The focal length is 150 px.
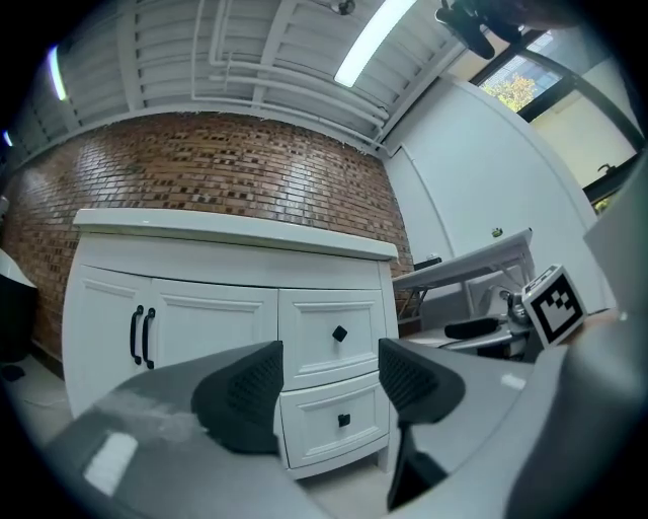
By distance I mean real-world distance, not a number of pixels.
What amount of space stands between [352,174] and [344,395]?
1.568 meters

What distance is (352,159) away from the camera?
4.781 feet

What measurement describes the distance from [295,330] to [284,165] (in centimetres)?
119.9

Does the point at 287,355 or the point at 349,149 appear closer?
the point at 287,355

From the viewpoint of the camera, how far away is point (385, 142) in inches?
65.44

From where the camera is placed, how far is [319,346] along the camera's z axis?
31.5 centimetres

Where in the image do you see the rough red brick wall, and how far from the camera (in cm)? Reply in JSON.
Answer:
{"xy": [201, 182], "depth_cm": 76.9}

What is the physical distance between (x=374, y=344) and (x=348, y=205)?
104.0 centimetres

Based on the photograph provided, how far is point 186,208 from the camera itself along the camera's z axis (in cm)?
69.0

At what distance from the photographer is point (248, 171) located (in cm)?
92.4

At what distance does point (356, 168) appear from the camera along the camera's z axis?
1.417 m

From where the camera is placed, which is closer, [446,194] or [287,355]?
[287,355]

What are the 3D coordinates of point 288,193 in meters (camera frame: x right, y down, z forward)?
(-0.259, -0.463, 0.986)

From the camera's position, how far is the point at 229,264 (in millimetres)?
294

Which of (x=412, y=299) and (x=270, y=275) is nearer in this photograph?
(x=270, y=275)

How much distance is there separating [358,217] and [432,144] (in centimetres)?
112.5

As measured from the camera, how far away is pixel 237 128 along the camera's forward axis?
1.032m

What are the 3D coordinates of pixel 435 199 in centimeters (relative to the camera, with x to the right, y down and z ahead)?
(95.3, -53.0, 110.4)
